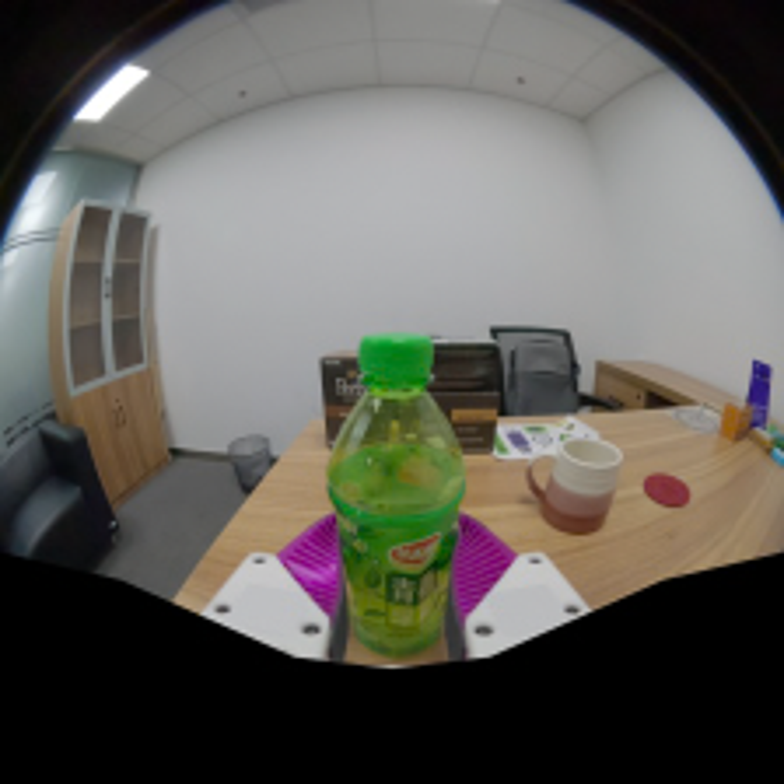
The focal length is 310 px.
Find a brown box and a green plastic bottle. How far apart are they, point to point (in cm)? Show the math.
Brown box: at (470, 411), depth ≈ 42.8 cm
Green plastic bottle: at (397, 474), depth ≈ 9.1 cm
Gap in the image plane ≈ 10.9 cm
Depth gap = 42.8 − 9.1 = 33.7 cm
Straight-line distance = √(gap in the image plane² + depth gap²) = √(10.9² + 33.7²) = 35.4 cm
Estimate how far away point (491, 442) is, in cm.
43.6
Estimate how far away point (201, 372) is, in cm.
171.7
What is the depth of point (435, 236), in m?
1.467
